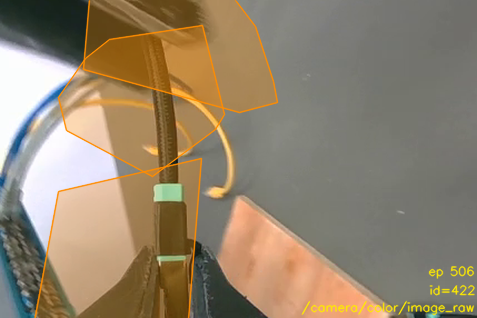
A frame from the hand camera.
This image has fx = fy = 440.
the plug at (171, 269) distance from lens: 12.5cm
